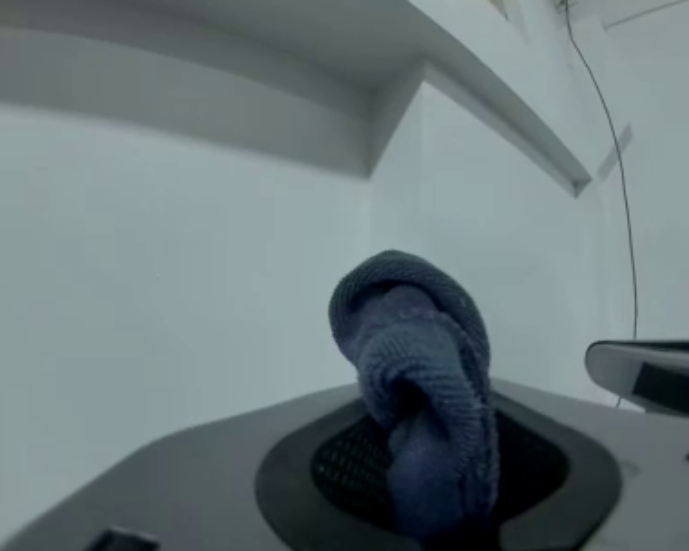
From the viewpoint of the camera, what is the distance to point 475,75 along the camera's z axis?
0.297 m

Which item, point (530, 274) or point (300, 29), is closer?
point (300, 29)

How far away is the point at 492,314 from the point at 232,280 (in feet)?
1.093

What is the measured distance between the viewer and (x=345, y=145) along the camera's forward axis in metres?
0.364

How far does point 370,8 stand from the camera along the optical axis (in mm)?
225

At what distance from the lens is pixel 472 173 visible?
1.083 ft

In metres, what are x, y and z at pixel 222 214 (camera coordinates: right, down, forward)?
(-0.135, -0.063, 0.300)

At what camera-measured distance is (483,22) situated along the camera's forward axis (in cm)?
27.5

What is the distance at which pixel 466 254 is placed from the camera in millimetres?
323

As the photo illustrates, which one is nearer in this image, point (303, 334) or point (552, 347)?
point (303, 334)

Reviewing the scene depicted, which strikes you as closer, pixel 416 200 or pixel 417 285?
pixel 417 285

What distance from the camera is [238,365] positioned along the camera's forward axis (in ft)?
1.007

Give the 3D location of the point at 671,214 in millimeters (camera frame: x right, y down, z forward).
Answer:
(880, -146, 391)

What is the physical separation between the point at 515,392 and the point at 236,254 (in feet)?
0.970

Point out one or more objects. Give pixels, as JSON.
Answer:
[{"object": "cloth", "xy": [414, 392]}]

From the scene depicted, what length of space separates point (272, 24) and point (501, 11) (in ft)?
1.811

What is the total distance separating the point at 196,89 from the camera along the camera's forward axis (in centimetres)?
27.6

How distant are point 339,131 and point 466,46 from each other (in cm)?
20.8
